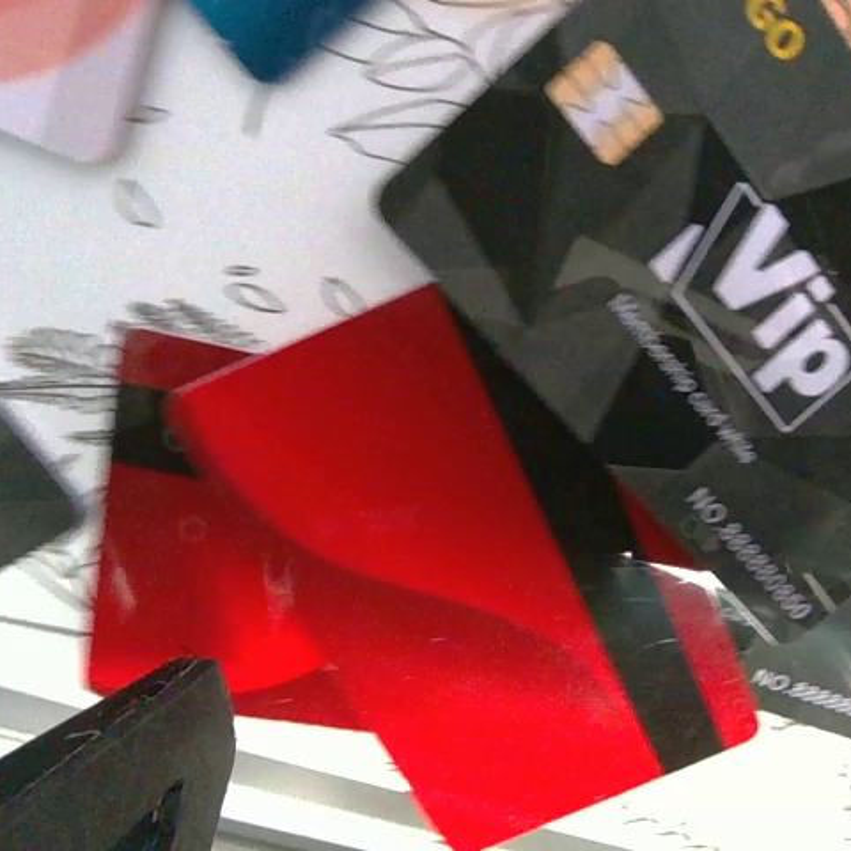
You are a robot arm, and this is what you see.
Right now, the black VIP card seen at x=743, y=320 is 5.4 cm from the gripper tips.
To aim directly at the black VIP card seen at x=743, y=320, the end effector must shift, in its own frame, up.
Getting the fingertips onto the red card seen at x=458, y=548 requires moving 1.3 cm to the left, 1.2 cm up and 1.5 cm forward.
